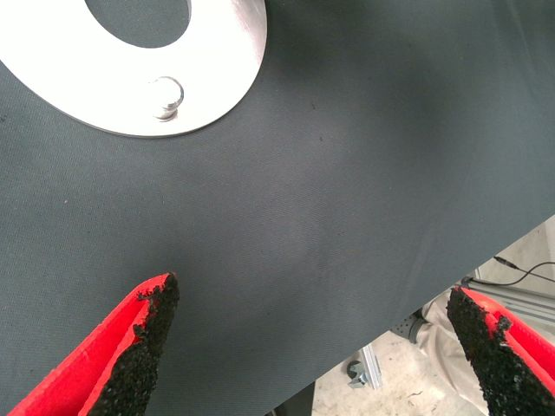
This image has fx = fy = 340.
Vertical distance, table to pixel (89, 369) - 10.5 centimeters
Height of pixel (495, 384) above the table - 13.5 centimeters
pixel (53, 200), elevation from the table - 0.0 centimeters
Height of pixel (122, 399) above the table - 10.8 centimeters
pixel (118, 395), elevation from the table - 10.9 centimeters
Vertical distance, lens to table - 18.1 centimeters
